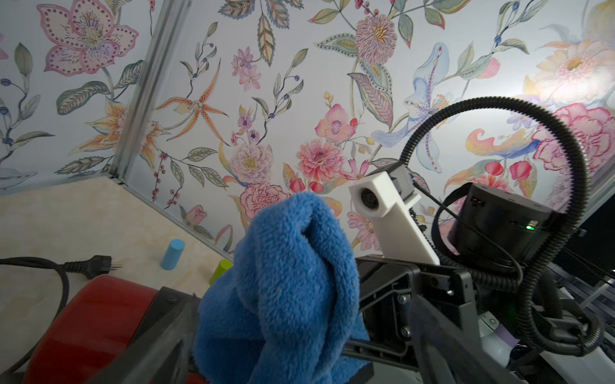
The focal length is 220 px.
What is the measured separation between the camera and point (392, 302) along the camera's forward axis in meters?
0.16

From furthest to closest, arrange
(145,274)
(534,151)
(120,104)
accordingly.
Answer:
(120,104), (534,151), (145,274)

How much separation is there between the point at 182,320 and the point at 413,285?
0.486 ft

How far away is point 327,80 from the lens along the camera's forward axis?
523 mm

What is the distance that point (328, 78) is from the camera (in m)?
0.52

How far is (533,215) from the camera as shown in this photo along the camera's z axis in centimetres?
17.1

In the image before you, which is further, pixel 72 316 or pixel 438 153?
pixel 438 153

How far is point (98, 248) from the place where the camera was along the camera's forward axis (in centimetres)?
41.4

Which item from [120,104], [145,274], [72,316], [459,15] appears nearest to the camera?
[72,316]

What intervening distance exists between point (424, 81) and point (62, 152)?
32.83 inches

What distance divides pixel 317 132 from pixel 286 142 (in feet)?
0.28

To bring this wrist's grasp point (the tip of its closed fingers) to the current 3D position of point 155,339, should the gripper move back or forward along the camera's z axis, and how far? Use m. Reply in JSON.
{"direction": "back", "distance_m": 0.027}

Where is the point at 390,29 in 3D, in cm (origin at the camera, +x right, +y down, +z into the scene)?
(19.2, -33.0, 48.1)

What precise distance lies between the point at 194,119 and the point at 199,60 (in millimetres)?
139

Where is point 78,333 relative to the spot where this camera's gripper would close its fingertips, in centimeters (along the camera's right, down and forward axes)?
(-17.4, 5.5, 7.0)

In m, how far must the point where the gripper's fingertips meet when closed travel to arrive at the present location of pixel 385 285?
0.08

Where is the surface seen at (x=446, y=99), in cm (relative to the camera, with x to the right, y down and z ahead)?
(32.8, -19.1, 49.7)

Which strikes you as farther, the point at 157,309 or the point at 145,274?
the point at 145,274

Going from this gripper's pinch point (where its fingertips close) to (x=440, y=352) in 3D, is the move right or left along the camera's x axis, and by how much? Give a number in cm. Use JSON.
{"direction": "right", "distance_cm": 4.9}

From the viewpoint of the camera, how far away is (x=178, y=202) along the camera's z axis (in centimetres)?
64.9

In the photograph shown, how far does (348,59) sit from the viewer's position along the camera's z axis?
0.51 meters

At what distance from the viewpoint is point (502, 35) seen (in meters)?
0.46

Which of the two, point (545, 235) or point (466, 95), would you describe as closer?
point (545, 235)

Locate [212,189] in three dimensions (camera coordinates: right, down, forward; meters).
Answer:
(-0.267, 0.006, 0.625)

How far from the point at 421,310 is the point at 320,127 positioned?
0.50 metres

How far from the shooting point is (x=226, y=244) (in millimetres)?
657

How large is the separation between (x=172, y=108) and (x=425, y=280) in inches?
26.73
